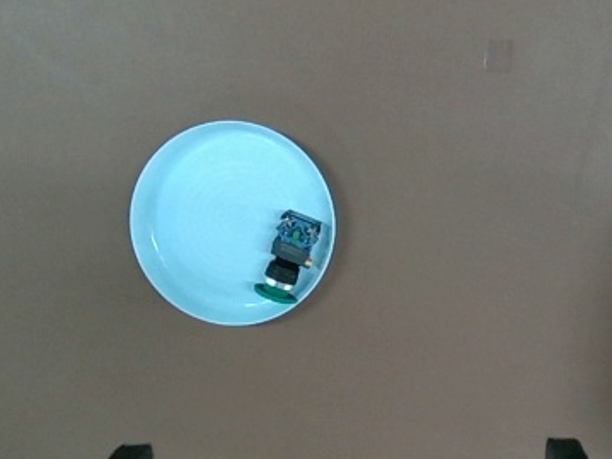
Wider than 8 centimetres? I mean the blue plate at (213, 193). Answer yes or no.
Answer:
Yes
